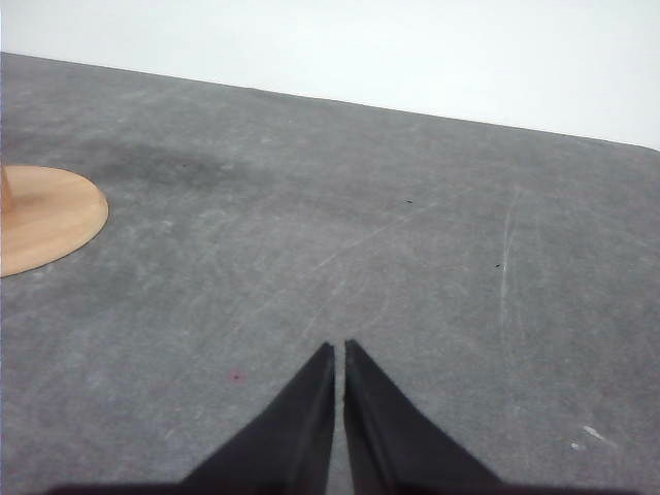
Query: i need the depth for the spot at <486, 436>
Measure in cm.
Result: 24.3 centimeters
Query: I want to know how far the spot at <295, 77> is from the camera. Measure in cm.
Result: 69.8 centimeters
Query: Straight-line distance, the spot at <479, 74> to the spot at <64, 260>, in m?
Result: 0.575 meters
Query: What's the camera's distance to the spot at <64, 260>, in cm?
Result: 32.4 centimeters
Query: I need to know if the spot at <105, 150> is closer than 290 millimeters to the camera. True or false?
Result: false
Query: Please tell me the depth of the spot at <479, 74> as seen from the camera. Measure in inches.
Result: 26.2 inches
